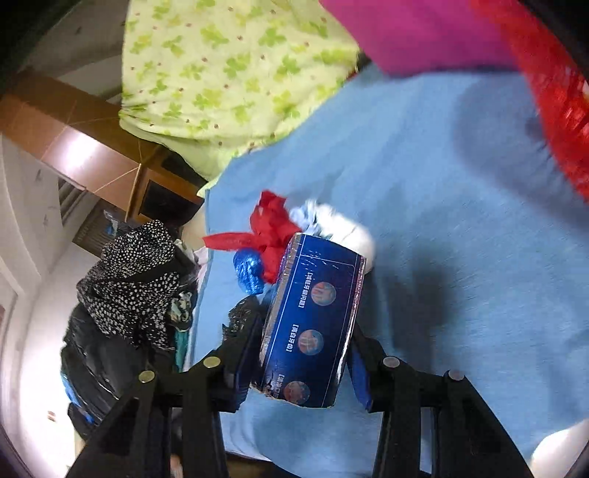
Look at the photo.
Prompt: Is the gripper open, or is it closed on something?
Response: It is closed on an object it's holding between its fingers.

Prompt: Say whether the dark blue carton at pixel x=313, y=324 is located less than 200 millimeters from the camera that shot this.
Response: Yes

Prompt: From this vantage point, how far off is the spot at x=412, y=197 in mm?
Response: ~196 millimeters

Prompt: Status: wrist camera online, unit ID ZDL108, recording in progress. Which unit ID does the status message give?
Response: The unit ID is ZDL108.

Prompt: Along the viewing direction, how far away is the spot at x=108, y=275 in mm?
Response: ~688 millimeters

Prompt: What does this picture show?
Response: A black gripper is holding up a dark blue box above a surface covered in blue fabric, with crumpled bags and cloths around it.

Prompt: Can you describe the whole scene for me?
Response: A wide-angle view looks down past a black gripper at a blue-covered surface, where crumpled red, white, blue and black items lie. A pale yellow fabric with a green leafy pattern and a magenta item are at the top, and something bright red and shiny is at the right. On the left, a black-and-white patterned cloth and a shiny black item sit below a brown piece of furniture.

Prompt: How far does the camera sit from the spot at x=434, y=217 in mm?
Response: ~170 millimeters

